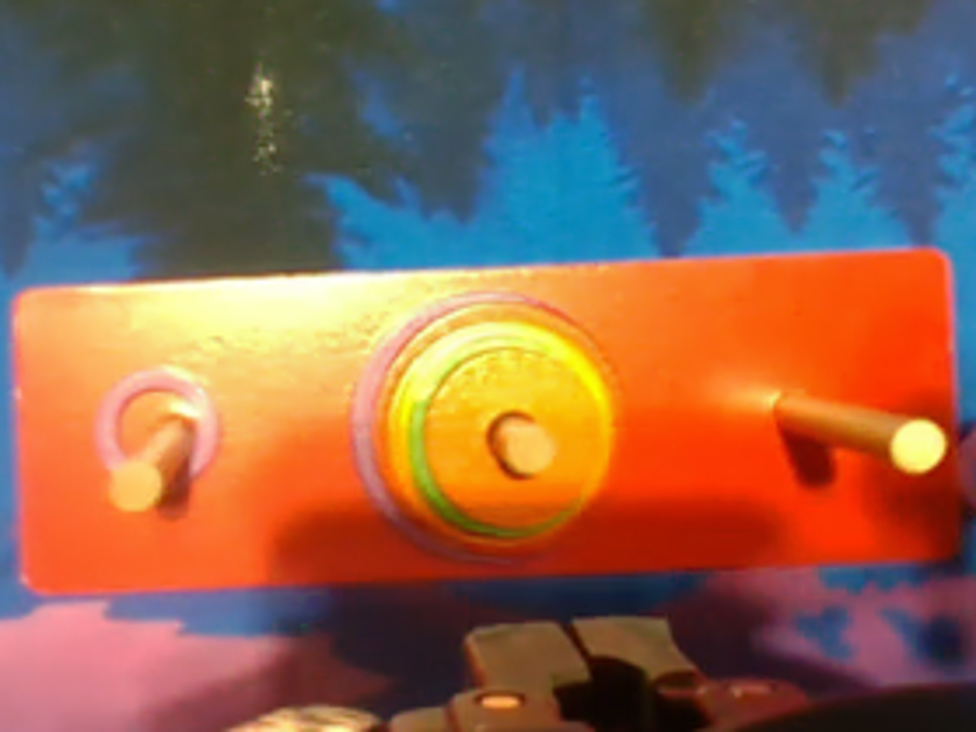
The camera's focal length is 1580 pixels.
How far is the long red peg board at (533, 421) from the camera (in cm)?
30.3
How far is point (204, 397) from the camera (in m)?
0.304
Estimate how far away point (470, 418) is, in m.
0.265
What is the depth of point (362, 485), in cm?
30.3
